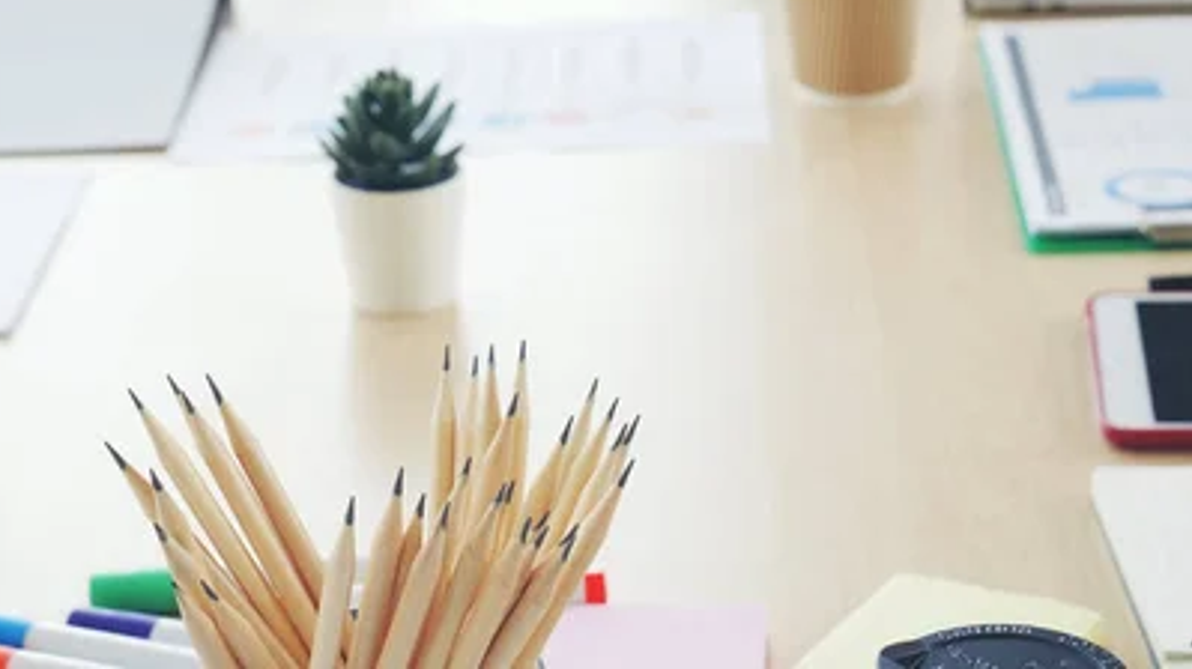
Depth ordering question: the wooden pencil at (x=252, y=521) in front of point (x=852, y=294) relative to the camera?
Yes.
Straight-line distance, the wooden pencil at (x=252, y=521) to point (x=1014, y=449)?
Roughly 0.41 meters.
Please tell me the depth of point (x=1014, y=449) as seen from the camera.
Roughly 1.60 meters.
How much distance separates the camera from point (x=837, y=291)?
Roughly 1.73 meters.
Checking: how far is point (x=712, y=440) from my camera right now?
Roughly 1.62 meters.
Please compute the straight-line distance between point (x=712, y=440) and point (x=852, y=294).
Roughly 0.14 meters.
